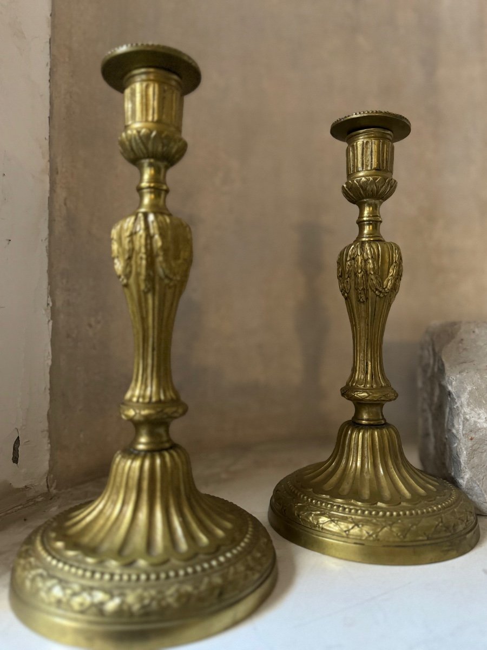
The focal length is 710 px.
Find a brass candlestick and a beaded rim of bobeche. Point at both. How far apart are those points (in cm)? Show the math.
Brass candlestick: at (366, 442), depth ≈ 43.9 cm
Beaded rim of bobeche: at (149, 59), depth ≈ 35.2 cm
Difference in the image plane ≈ 23.8 cm
Depth difference = 43.9 - 35.2 = 8.7 cm
Distance = √(difference in the image plane² + depth difference²) = √(23.8² + 8.7²) = 25.3 cm
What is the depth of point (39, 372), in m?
0.471
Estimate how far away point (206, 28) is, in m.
0.587
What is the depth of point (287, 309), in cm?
63.1
